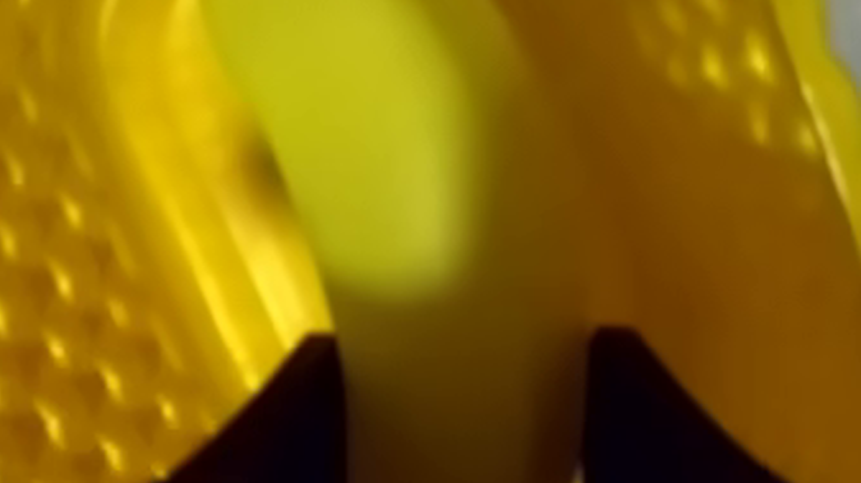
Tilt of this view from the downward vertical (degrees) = 16
